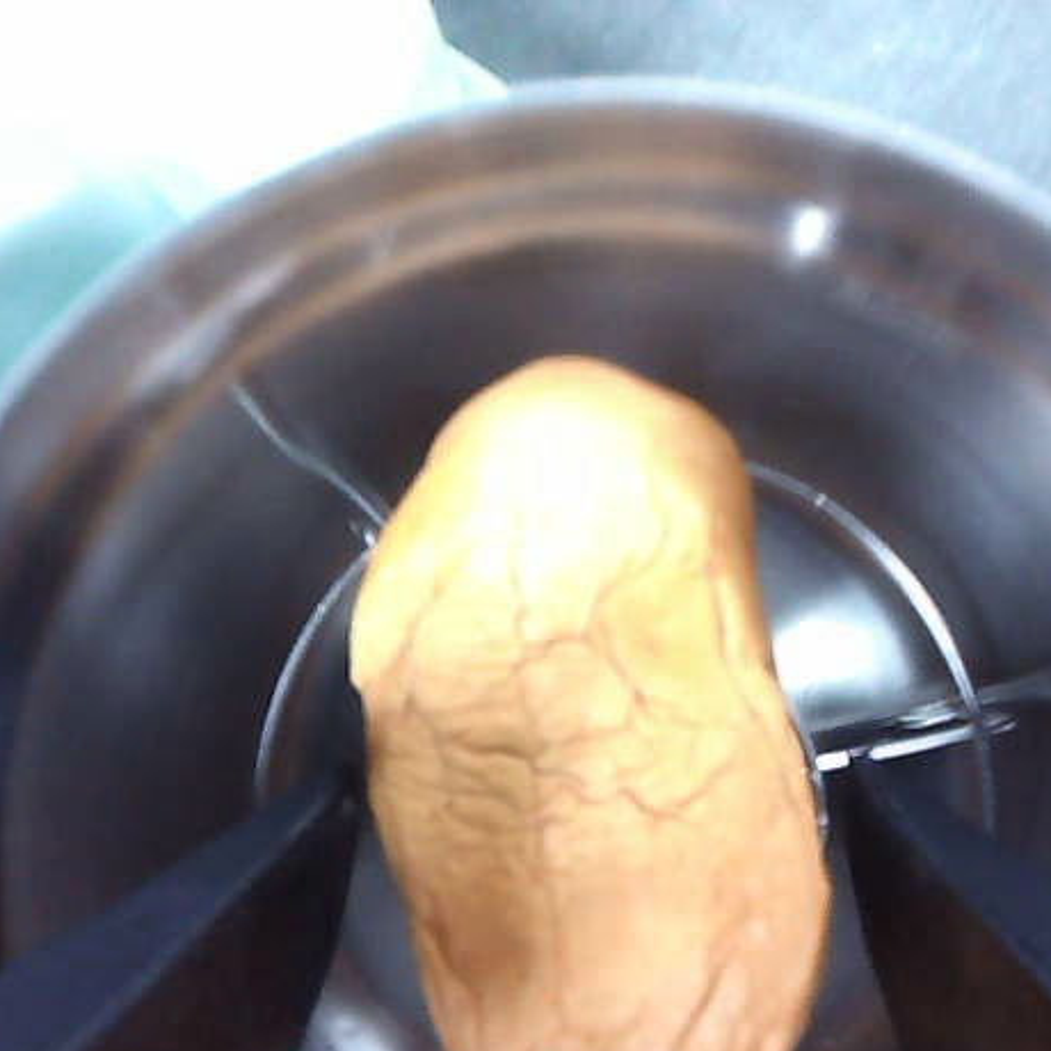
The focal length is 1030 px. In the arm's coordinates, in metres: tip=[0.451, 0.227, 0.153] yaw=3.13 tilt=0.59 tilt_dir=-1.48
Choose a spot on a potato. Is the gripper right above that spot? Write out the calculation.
Potato: pixel (595, 729)
Where the gripper would land: (606, 792)
Error right in the picture ≈ 0.000 m
Error up in the picture ≈ 0.006 m
Picture right, in the arm's axes = (cos(yaw), sin(yaw)) = (cos(3.13), sin(3.13)) = (-1.000, 0.012)
Picture up, in the arm's axes = (-sin(yaw), cos(yaw)) = (-0.012, -1.000)
Move = error right × picture right + error up × picture up = 0.000 × (-1.000, 0.012) + 0.006 × (-0.012, -1.000) = (0.000, -0.006) m
Goal = tip + move = (0.451, 0.227) + (0.000, -0.006) = (0.451, 0.221) m
Distance to move = √(0.000² + (-0.006)²) = 0.006 m
Lined up (within 0.02 m)? 0.006 < 0.02, so yes
